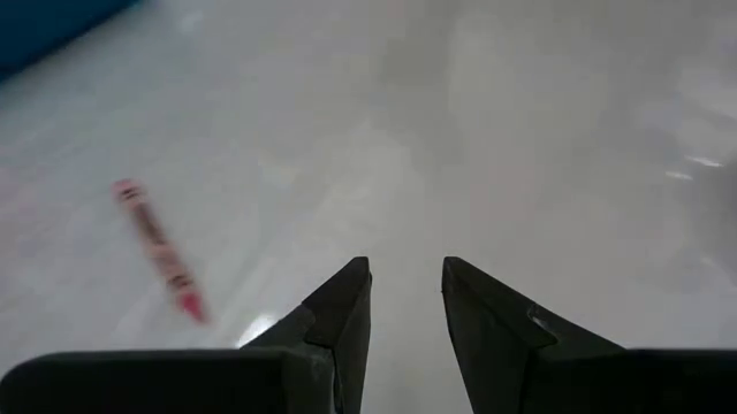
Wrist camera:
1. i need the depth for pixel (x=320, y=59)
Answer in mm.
265 mm.
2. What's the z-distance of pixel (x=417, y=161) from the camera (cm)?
22.9 cm.
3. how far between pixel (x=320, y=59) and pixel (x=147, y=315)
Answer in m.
0.195 m.
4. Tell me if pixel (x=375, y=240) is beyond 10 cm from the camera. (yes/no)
Yes.
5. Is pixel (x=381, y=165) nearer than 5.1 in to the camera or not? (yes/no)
No.
